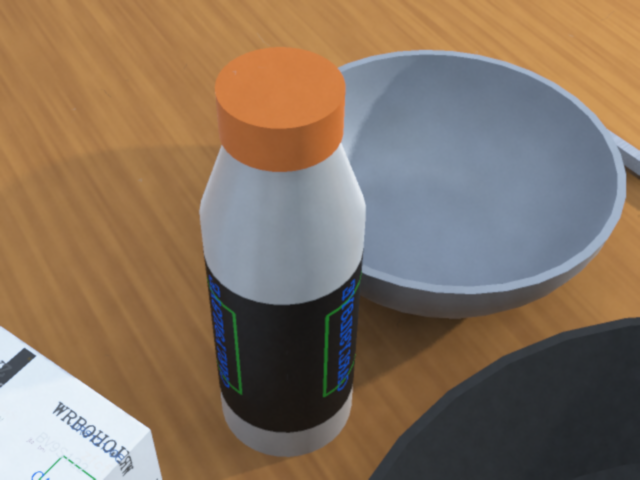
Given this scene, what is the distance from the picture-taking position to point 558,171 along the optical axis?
35.3 cm

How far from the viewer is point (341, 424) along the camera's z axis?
0.965 ft

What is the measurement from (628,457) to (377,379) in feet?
0.276

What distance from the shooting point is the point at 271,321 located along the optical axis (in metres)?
0.238

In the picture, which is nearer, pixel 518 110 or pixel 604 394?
pixel 604 394

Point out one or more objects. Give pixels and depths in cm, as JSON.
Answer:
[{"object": "bottle", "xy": [283, 251], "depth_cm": 22.0}]

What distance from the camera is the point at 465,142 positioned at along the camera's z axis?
0.375 metres

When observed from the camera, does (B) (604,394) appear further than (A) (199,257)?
No

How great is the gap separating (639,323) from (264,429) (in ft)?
0.387

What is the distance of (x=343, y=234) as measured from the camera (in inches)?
8.89

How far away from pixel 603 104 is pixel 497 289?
169mm

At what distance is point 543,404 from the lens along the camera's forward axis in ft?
0.887

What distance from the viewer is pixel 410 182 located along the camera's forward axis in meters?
0.371

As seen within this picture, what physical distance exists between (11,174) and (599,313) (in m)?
0.241

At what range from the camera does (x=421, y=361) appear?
0.316m

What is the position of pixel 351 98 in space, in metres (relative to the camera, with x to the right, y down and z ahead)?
(0.013, -0.057, 0.365)

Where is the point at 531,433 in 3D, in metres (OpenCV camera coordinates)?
(0.063, 0.058, 0.271)

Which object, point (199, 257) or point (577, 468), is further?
point (199, 257)
